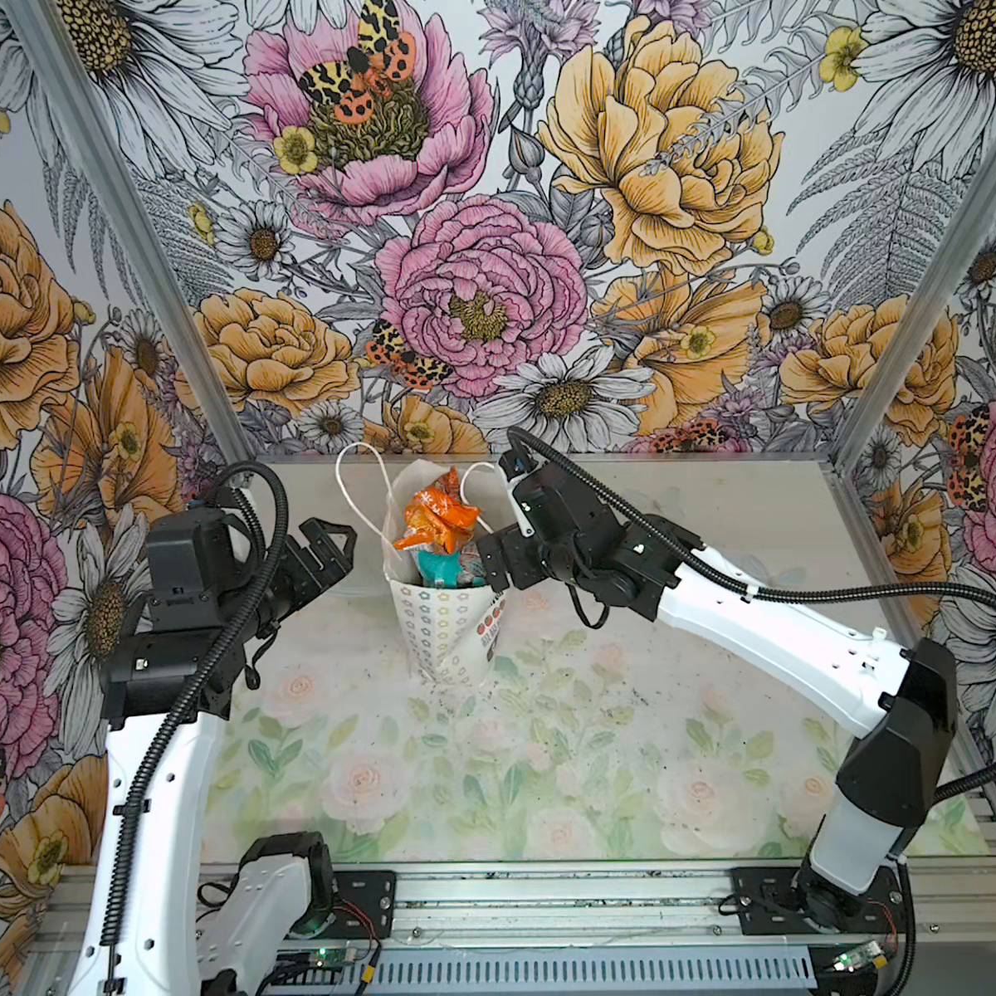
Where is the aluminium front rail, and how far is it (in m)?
(438, 905), 0.768 m
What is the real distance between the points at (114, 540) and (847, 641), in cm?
91.5
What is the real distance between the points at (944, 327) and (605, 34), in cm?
67.2
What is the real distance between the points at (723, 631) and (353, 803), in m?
0.575
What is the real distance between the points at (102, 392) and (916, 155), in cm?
115.6
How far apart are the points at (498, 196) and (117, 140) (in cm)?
50.9
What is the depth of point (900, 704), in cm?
44.1
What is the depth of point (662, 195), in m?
0.899
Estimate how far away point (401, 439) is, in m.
1.250
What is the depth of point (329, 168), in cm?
86.7
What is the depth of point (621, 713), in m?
0.911
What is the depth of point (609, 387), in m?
1.151
